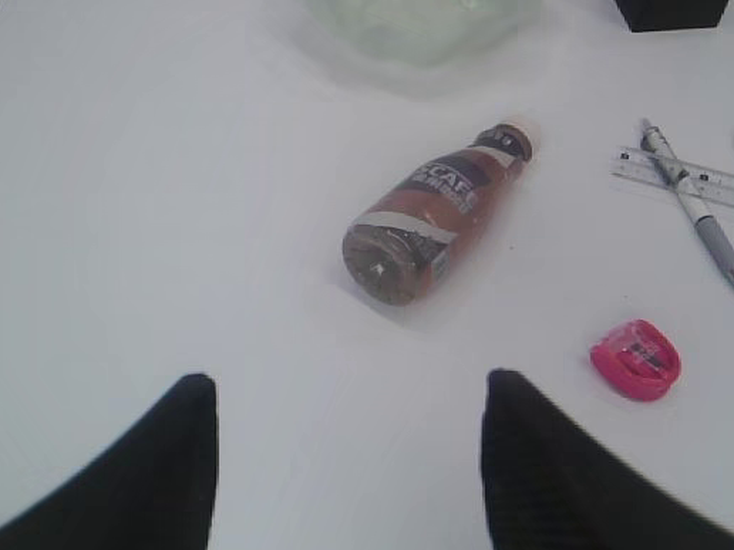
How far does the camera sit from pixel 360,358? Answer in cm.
About 40.0 cm.
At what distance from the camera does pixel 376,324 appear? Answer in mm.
About 413 mm.
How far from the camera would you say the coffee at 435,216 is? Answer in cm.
About 38.5 cm.
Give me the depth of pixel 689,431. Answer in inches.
About 14.9 in.
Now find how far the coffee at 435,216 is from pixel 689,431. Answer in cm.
About 17.1 cm.
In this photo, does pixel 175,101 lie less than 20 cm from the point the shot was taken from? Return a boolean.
False
